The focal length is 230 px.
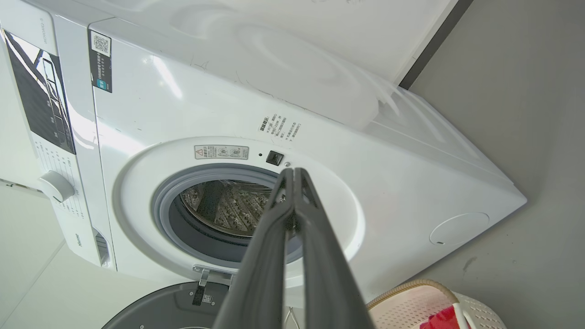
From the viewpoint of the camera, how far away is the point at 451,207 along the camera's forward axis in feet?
1.30

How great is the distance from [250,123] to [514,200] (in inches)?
19.19

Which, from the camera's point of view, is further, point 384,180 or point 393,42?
point 393,42

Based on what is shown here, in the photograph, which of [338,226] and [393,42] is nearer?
[338,226]

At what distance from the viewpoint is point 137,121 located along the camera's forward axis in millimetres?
289

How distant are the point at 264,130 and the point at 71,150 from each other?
0.30m

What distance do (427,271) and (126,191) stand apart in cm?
69.0

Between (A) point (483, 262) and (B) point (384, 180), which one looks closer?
(B) point (384, 180)

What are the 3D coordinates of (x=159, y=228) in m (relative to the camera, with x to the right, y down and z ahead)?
(-0.277, 0.138, 0.468)

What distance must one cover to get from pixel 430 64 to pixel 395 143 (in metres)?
0.68

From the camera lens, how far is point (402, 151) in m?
0.32

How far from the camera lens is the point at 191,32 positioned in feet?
1.05

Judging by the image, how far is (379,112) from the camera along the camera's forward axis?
1.361 ft

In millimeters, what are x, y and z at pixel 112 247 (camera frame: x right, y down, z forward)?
(-403, 192, 496)

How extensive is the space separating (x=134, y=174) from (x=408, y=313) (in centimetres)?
63.9

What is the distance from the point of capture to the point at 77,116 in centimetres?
28.7

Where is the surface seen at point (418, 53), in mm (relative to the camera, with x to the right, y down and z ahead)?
(455, -388, 786)

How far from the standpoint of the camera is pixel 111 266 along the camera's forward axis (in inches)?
21.74

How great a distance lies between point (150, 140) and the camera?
307mm

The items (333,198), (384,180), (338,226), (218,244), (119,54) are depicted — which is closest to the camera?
(119,54)

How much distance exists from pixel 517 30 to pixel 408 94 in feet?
1.00

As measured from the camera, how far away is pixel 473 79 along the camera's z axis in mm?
608

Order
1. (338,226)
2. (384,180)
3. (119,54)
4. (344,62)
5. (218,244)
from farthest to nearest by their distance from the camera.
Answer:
1. (344,62)
2. (218,244)
3. (338,226)
4. (384,180)
5. (119,54)
